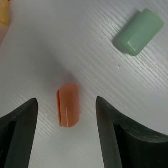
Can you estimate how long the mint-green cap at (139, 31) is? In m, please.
0.045 m
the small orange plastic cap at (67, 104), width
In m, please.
0.022 m
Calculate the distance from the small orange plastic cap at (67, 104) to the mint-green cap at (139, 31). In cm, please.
9.3 cm
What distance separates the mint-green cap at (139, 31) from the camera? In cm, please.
15.8 cm
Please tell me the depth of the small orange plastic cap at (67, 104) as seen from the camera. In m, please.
0.172 m
